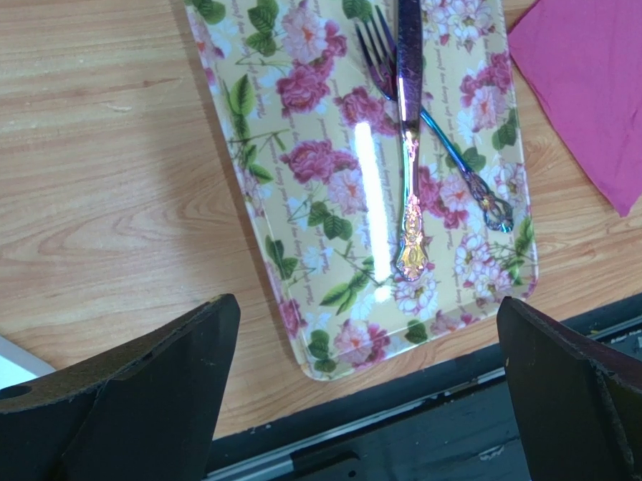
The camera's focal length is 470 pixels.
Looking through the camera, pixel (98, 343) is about 32.0 centimeters away.
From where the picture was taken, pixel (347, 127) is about 32.7 centimeters away.
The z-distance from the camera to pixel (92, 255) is 30.9 centimeters.
